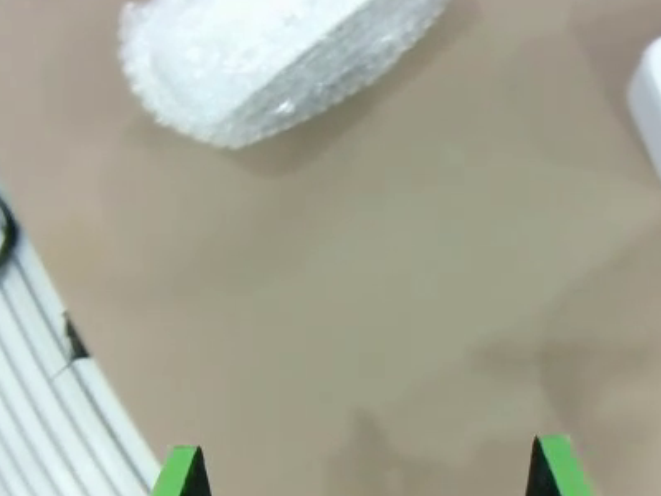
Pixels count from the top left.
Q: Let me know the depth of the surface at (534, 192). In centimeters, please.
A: 28.1
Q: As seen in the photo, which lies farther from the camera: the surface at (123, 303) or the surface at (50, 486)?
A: surface at (50, 486)
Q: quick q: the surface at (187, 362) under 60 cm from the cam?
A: yes
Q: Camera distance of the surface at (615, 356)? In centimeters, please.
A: 26.5
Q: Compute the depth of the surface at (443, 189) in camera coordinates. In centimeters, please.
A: 29.1
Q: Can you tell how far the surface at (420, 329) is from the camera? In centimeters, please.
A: 28.8
